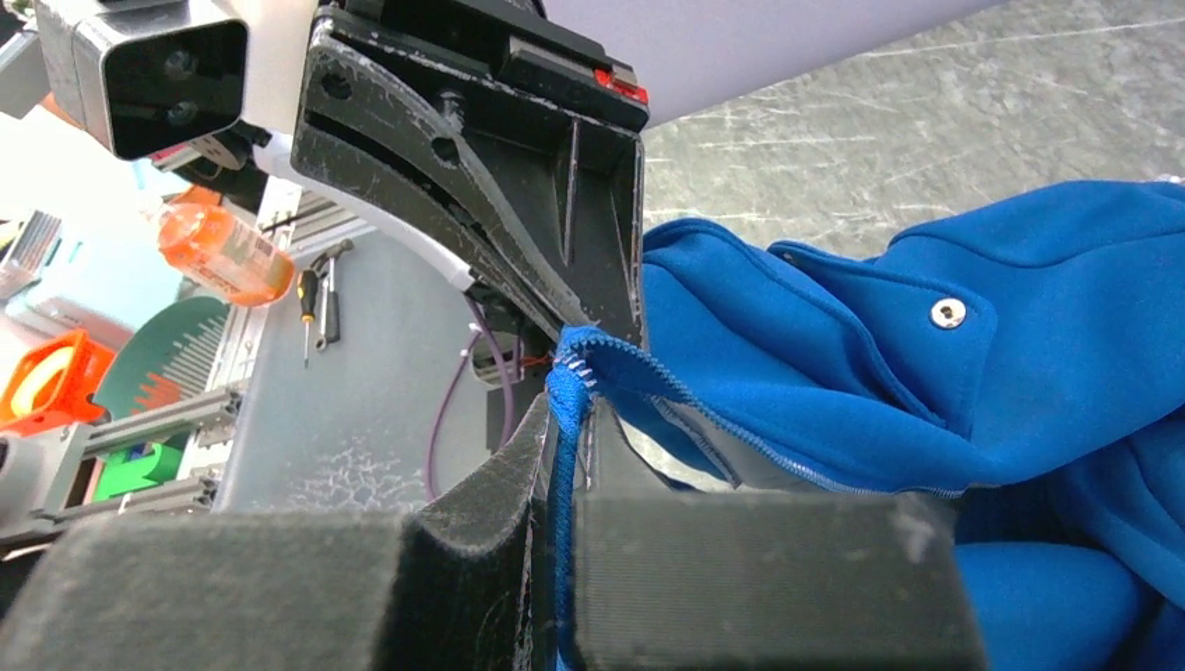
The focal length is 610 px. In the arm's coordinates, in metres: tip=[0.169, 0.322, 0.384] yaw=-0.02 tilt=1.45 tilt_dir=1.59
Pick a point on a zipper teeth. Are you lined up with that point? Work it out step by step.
Zipper teeth: at (573, 359)
Going straight down, the gripper lands at: (580, 408)
Gap right in the picture ~ 0.004 m
Gap up in the picture ~ 0.005 m
Picture right, in the arm's axes = (cos(yaw), sin(yaw)) = (cos(-0.02), sin(-0.02)) = (1.000, -0.020)
Picture up, in the arm's axes = (-sin(yaw), cos(yaw)) = (0.020, 1.000)
Move = gap right * picture right + gap up * picture up = 0.004 * (1.000, -0.020) + 0.005 * (0.020, 1.000) = (0.004, 0.005) m
Goal = tip + move = (0.169, 0.322) + (0.004, 0.005) = (0.173, 0.327) m
Length of the move = sqrt(0.004**2 + 0.005**2) = 0.006 m
Lined up (within 0.02 m)? 0.006 < 0.02, so yes
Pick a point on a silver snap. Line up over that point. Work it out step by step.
Silver snap: at (948, 313)
Going straight down, the gripper lands at: (580, 408)
Gap right in the picture ~ 0.111 m
Gap up in the picture ~ 0.078 m
Picture right, in the arm's axes = (cos(yaw), sin(yaw)) = (cos(-0.02), sin(-0.02)) = (1.000, -0.020)
Picture up, in the arm's axes = (-sin(yaw), cos(yaw)) = (0.020, 1.000)
Move = gap right * picture right + gap up * picture up = 0.111 * (1.000, -0.020) + 0.078 * (0.020, 1.000) = (0.113, 0.076) m
Goal = tip + move = (0.169, 0.322) + (0.113, 0.076) = (0.282, 0.398) m
Length of the move = sqrt(0.113**2 + 0.076**2) = 0.136 m
Lined up before the move (within 0.02 m)? 0.136 >= 0.02, so no
